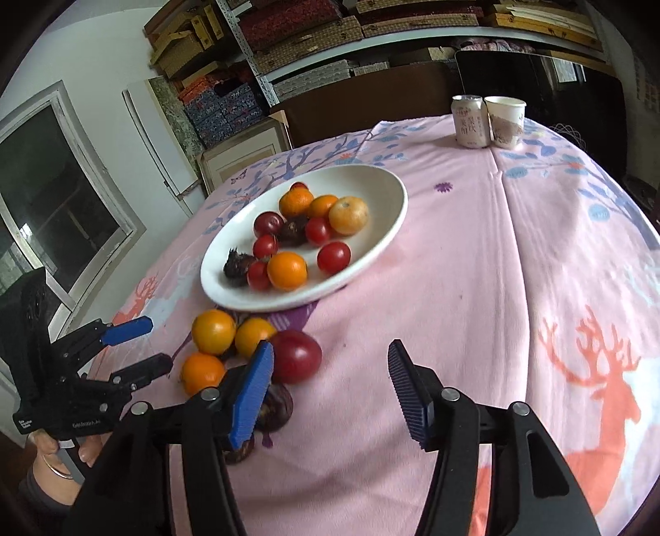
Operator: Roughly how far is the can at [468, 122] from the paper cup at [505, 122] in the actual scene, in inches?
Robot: 2.6
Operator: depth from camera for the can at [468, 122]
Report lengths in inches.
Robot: 12.1
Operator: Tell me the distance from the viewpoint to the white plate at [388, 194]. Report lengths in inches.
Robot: 10.6
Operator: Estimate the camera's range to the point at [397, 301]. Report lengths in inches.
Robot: 7.9
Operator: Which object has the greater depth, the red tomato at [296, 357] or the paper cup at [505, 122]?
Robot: paper cup
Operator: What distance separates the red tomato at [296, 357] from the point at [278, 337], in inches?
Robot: 0.8
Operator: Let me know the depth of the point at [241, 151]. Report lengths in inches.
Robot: 47.5
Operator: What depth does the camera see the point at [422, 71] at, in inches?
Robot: 29.9
